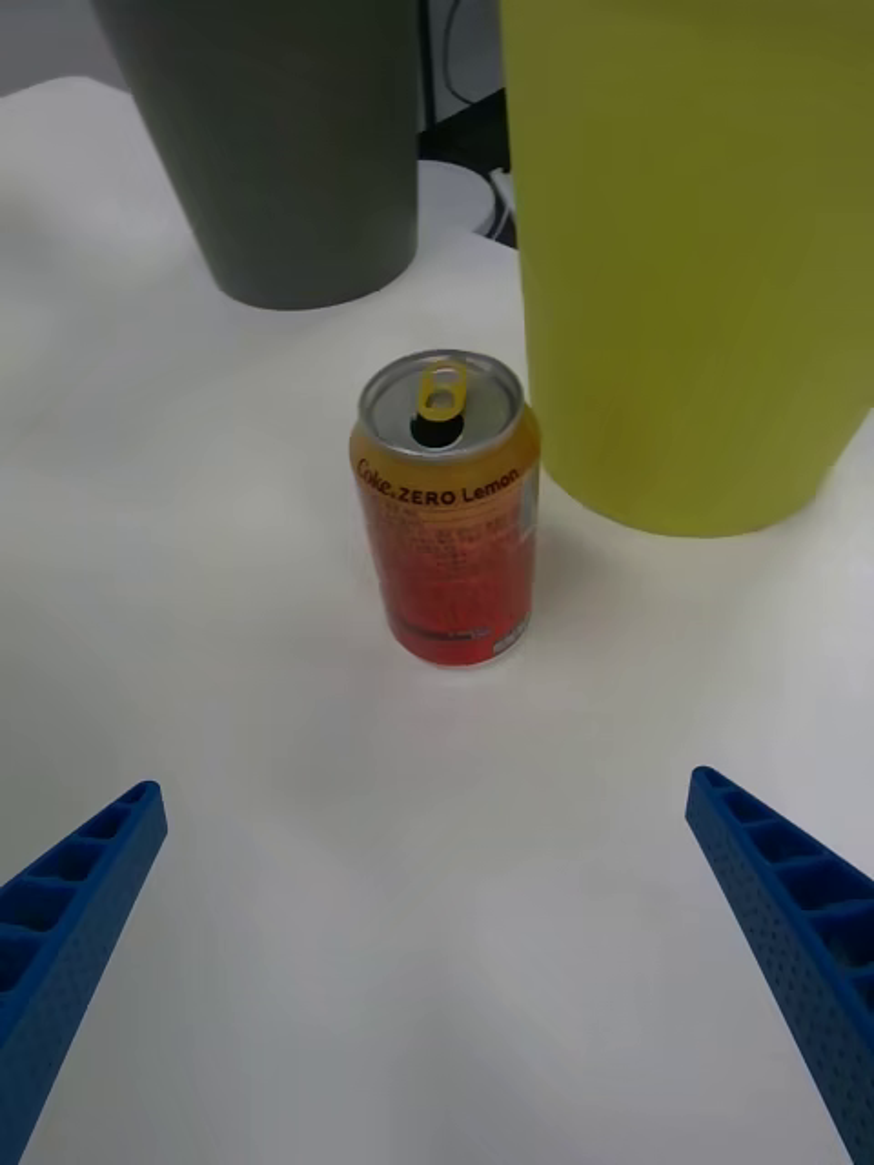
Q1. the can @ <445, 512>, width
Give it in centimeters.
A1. 6.0

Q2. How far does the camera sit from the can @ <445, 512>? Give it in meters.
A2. 0.227

